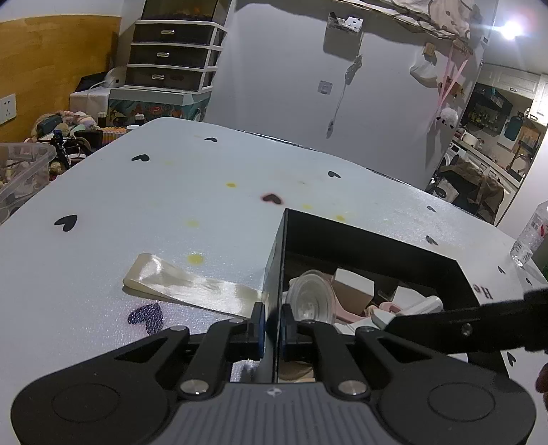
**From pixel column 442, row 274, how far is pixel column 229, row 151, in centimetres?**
~38.9 centimetres

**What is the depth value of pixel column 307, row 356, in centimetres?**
~9.3 centimetres

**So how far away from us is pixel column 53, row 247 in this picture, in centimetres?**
~19.3 centimetres

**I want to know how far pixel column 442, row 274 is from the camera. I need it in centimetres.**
~24.4 centimetres

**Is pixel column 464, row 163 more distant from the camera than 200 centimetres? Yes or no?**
no

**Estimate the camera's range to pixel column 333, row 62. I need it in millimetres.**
~949 millimetres

